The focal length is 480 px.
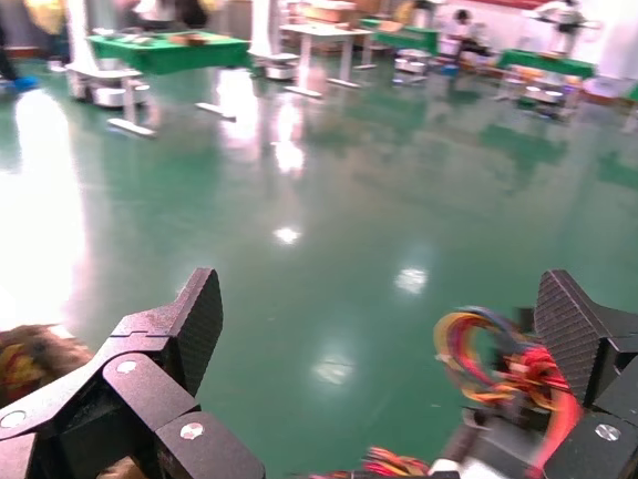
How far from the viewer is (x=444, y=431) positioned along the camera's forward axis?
62.97 inches

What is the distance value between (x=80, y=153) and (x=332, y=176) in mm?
1744

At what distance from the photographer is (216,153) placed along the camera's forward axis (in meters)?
3.627

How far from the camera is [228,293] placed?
218.3 centimetres

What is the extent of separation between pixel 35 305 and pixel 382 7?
6.765 meters

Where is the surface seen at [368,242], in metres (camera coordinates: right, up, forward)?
(0.273, -0.016, 2.639)

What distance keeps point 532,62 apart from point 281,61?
312.8cm

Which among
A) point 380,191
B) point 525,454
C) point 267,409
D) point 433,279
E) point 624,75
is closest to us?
point 525,454

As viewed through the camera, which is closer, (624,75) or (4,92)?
(4,92)

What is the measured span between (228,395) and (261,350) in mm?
244

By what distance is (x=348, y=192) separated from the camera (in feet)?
10.453

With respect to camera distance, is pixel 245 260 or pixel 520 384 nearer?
pixel 520 384

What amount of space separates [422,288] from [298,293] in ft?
1.942

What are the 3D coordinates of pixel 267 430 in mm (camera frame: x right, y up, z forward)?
(-166, -621, 1562)

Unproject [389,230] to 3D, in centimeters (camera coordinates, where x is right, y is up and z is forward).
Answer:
(40.9, 5.3, 277.8)

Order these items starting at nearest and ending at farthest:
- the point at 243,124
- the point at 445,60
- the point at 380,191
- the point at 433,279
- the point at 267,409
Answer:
1. the point at 267,409
2. the point at 433,279
3. the point at 380,191
4. the point at 243,124
5. the point at 445,60

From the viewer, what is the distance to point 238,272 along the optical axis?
7.627ft

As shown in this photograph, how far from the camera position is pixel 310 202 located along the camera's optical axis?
3.016 m

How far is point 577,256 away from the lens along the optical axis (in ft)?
9.378

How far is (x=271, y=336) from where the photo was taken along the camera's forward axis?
1948 millimetres

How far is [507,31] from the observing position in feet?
21.607

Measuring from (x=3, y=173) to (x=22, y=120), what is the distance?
1115 mm

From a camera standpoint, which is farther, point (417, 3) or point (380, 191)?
point (417, 3)
